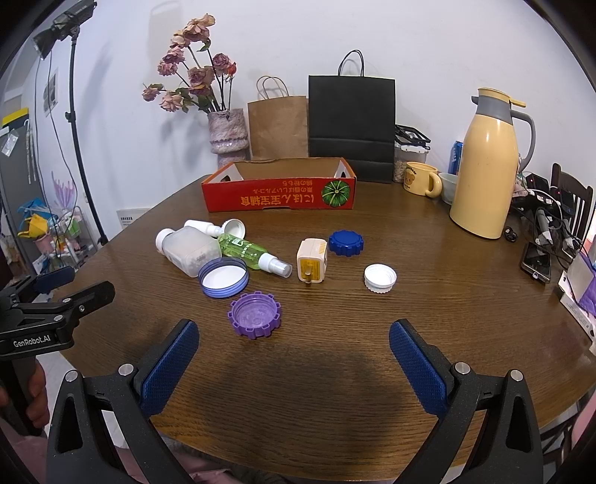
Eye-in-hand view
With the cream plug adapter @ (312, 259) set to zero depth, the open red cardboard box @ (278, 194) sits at 0.186 m.
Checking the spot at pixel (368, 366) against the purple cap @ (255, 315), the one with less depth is the spot at pixel (368, 366).
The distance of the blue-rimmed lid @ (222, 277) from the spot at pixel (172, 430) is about 0.202 m.
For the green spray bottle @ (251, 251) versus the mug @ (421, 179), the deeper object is the mug.
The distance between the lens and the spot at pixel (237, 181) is 0.436 m.
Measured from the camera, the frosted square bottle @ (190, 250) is 0.291 m away.
